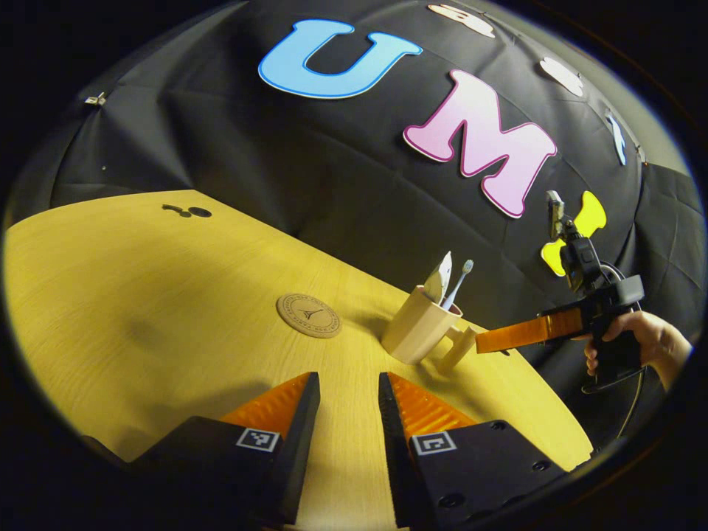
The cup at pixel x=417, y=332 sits 273 millimeters from the camera.
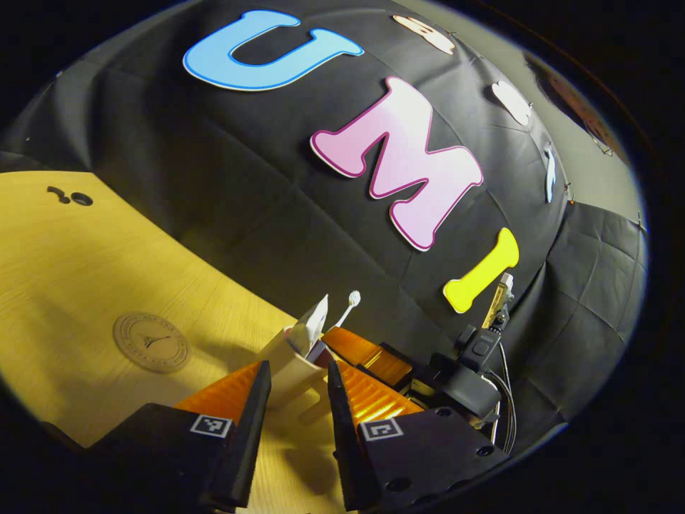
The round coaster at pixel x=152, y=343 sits 160 millimeters from the camera.
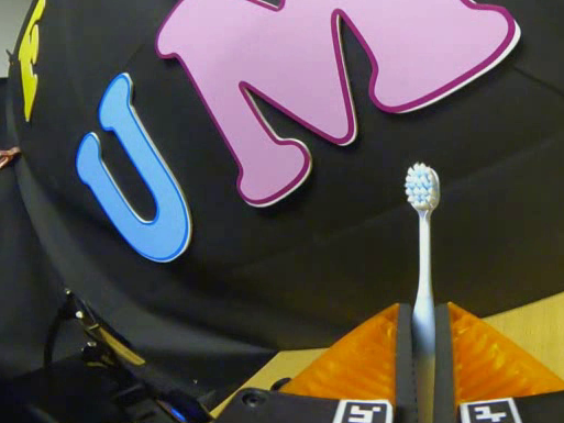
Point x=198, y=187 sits 492 millimeters from the camera.
